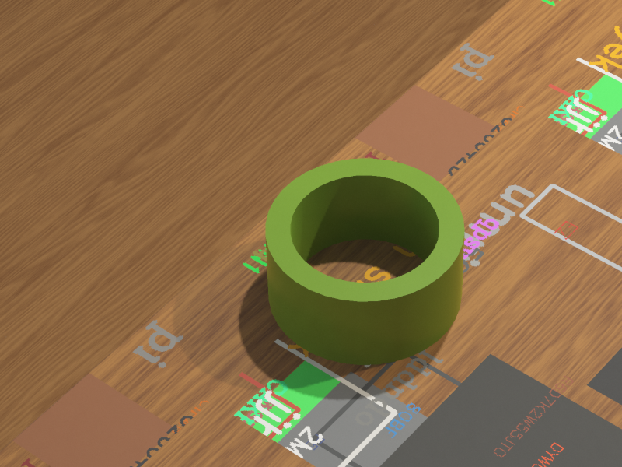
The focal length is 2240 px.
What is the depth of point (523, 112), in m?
1.27
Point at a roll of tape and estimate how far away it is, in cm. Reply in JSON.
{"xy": [363, 214], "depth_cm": 118.9}
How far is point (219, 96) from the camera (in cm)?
256.8
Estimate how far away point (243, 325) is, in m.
1.16
